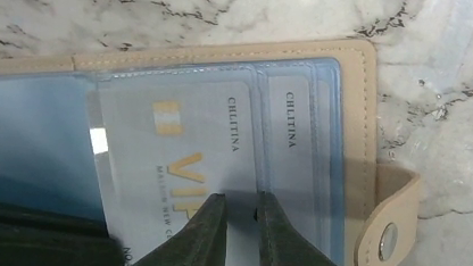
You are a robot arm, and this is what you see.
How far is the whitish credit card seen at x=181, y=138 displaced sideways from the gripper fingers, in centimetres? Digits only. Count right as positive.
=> -2.0
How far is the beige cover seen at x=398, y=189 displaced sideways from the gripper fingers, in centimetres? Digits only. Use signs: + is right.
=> 5.1
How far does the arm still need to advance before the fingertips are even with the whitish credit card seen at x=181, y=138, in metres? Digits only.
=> 0.017
